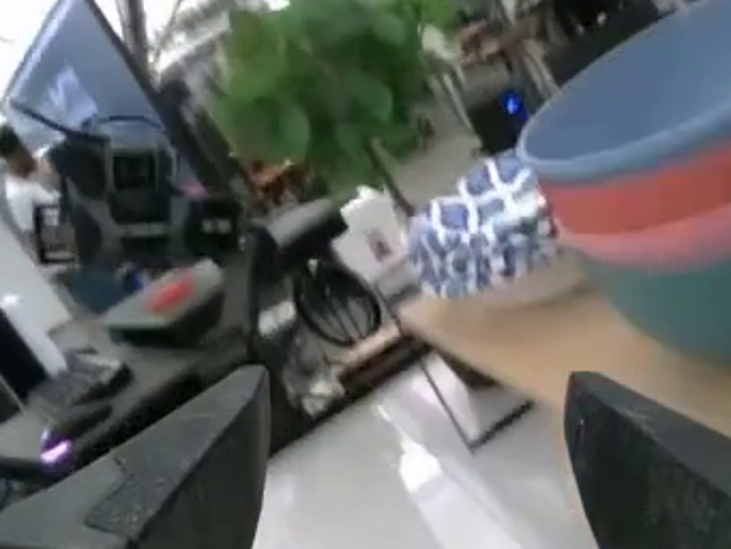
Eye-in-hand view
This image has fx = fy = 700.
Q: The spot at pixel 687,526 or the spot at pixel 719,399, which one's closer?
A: The spot at pixel 687,526, it seems.
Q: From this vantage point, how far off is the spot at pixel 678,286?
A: That's 26.9 cm.
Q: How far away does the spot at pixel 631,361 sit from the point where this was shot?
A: Around 34.2 cm.
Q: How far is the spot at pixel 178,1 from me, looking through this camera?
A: The spot at pixel 178,1 sits about 402.5 cm away.
